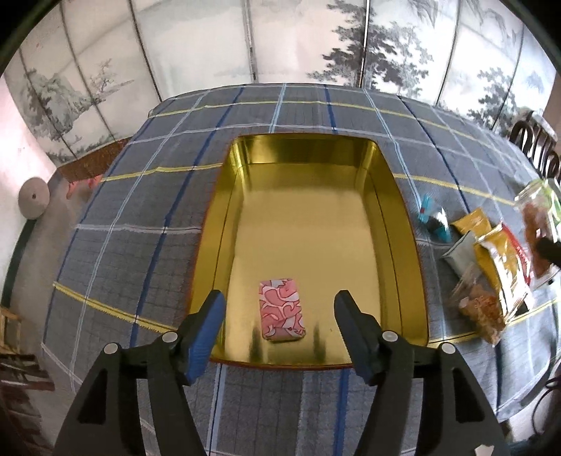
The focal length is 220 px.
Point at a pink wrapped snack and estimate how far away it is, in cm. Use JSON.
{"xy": [281, 309], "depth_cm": 15.6}
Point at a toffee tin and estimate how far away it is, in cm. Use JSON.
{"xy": [403, 225], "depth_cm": 17.1}
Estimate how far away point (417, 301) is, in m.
0.139
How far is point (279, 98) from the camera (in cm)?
39.4
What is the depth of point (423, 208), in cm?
20.6
